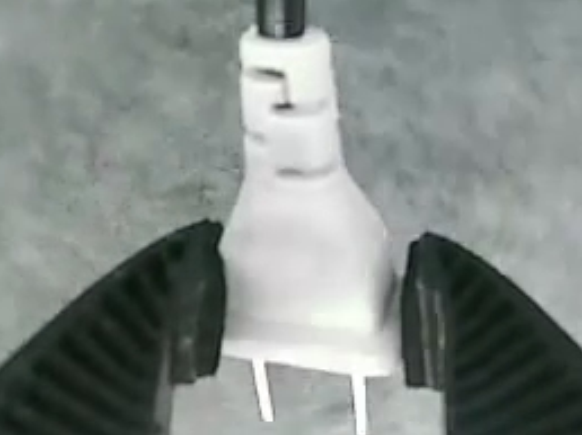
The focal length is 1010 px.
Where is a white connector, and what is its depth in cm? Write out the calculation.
Pixel: (305, 237)
Opposite edges: (223, 235), (386, 231)
Size in pixels = sqrt((386 - 223)^2 + (235 - 231)^2) = 163 px
Real size ≈ 1.9 cm
Depth = focal length * real size / size in pixels = 1010 * 1.9 / 163 = 11.8 cm
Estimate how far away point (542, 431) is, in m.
0.093
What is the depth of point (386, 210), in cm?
18.2
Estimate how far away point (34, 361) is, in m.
0.099
